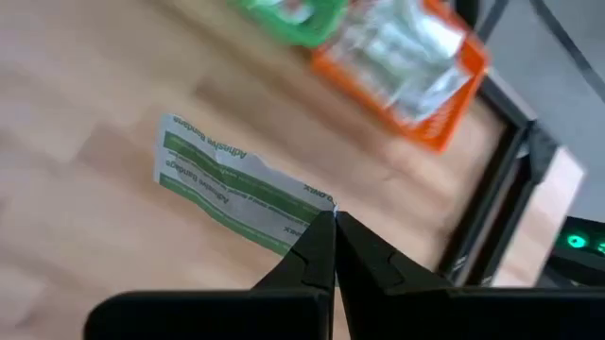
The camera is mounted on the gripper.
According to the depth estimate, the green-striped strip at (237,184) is 0.113 m from the camera.
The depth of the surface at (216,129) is 0.266 m.
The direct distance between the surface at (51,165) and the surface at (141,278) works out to 0.110 m.
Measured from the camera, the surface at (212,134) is 0.264 m away.
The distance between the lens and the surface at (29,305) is 0.226 m.
